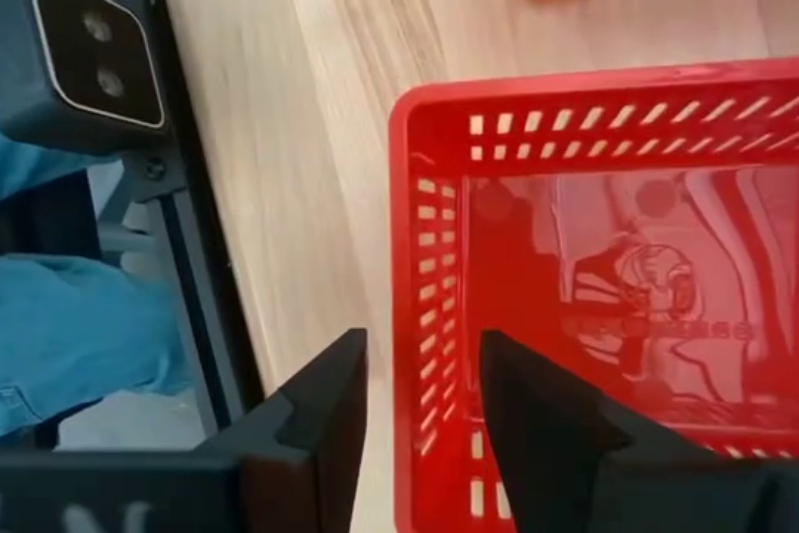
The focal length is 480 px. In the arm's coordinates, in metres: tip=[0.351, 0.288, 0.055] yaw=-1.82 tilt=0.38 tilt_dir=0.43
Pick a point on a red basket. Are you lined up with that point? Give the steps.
Red basket: at (625, 208)
Spot straight below the gripper: (446, 321)
Offset right in the image ~ 0.055 m
Offset up in the image ~ 0.035 m
Image right, in the arm's axes = (cos(yaw), sin(yaw)) = (cos(-1.82), sin(-1.82)) = (-0.247, -0.969)
Image up, in the arm's axes = (-sin(yaw), cos(yaw)) = (0.969, -0.247)
Move = offset right * image right + offset up * image up = 0.055 * (-0.247, -0.969) + 0.035 * (0.969, -0.247) = (0.020, -0.062) m
New position = tip + move = (0.351, 0.288) + (0.020, -0.062) = (0.371, 0.226) m
Length of the move = sqrt(0.020**2 + (-0.062)**2) = 0.065 m
Lined up (within 0.02 m)? 0.065 >= 0.02, so no
